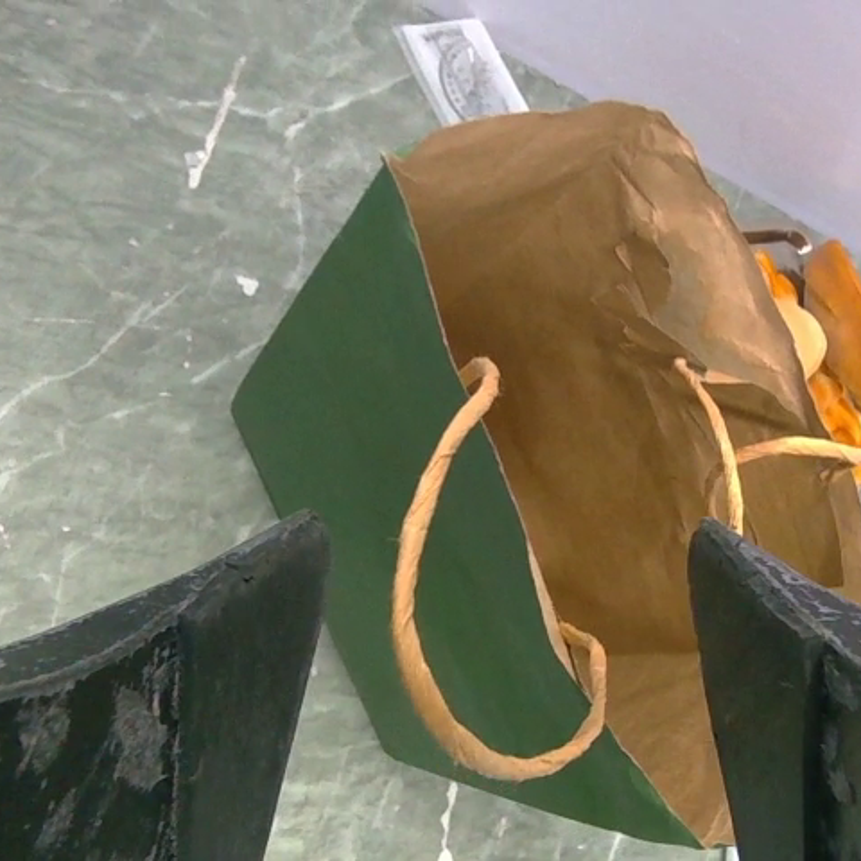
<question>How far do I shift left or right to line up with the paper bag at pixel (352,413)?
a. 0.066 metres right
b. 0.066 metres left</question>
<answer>b</answer>
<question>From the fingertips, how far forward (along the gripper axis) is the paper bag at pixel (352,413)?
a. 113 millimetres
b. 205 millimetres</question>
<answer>a</answer>
